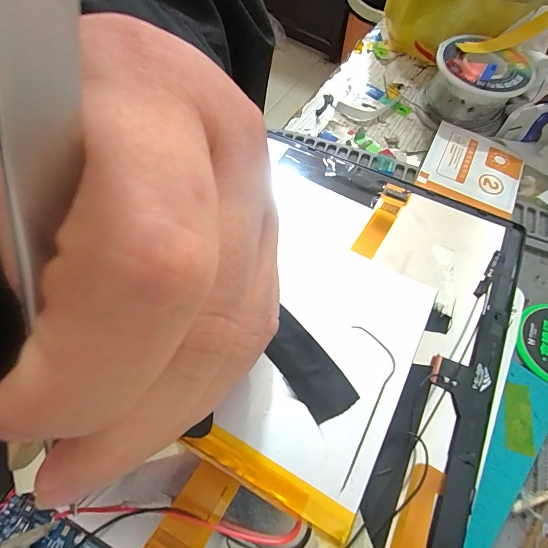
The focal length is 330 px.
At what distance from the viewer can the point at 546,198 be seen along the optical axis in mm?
178

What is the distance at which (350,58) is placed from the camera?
23.5 centimetres

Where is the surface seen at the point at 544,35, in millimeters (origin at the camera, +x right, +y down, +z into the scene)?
(162, -142, 198)

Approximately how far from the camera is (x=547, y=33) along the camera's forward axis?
0.647 ft

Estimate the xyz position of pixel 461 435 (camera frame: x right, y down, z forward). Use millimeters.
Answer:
(64, 55, 112)

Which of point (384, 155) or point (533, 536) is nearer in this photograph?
point (533, 536)

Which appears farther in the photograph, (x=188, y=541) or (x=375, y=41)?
(x=375, y=41)

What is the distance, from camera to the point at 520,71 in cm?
18.7

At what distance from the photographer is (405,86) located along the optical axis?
0.224m

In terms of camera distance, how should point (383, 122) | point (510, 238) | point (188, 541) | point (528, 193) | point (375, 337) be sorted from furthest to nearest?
point (383, 122), point (528, 193), point (510, 238), point (375, 337), point (188, 541)

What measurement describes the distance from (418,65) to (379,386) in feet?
0.754

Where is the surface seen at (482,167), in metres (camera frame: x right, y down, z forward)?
(0.114, -0.058, 0.181)

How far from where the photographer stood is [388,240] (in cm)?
14.7

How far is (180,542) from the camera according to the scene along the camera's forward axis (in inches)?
3.90

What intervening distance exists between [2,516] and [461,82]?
272 millimetres

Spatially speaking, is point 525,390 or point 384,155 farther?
point 384,155

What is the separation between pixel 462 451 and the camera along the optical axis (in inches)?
4.29

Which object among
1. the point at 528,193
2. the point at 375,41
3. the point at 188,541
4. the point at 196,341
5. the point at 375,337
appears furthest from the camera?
the point at 375,41

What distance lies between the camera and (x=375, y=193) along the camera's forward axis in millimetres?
160

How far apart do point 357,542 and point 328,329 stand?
0.215 ft

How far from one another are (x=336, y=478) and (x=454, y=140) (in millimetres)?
186

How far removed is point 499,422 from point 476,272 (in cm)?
6.0
